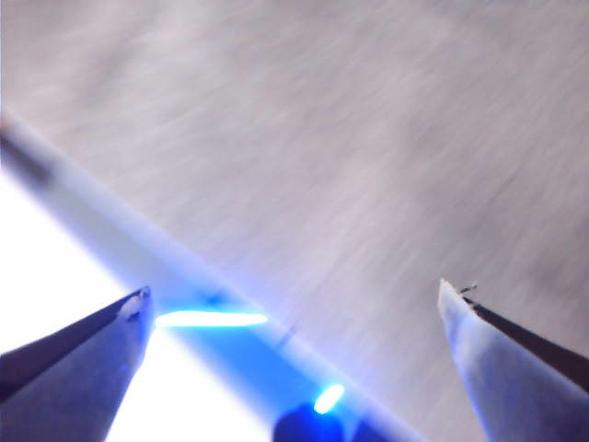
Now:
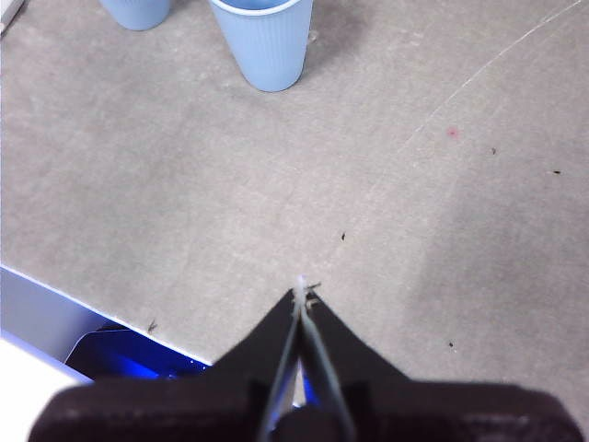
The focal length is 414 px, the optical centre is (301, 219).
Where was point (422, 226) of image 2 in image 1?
out of view
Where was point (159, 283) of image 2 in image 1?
[302, 274]
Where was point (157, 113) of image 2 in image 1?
[320, 36]
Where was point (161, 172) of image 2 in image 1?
[317, 123]
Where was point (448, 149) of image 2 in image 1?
out of view
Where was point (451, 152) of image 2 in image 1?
out of view
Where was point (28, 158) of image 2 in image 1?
[169, 96]
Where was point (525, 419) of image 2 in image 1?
on the gripper
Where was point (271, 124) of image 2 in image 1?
[490, 52]
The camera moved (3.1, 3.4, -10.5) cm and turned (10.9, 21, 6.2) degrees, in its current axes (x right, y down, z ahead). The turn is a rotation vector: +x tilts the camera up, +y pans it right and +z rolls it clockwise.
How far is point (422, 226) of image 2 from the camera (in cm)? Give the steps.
Match in image 1: out of view, so can't triangulate
Depth by eye ≈ 33.9 cm
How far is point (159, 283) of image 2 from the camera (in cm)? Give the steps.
Match in image 1: (302, 274)
Lens distortion: small
Corrected for the turn = (302, 274) rotated by (-10.9, -21, -6.2) degrees = (151, 373)
Disparity in y = 373 - 283 = 90 px
Pixels from centre = 373 - 219 = 154 px
Depth = (focal length × move down - pixels from centre × move ahead) / disparity = (414 × 3.4 - 154 × (-10.5)) / 90 = (1407.6 - (-1617)) / 90 = 3024.6 / 90 = 33.6 cm
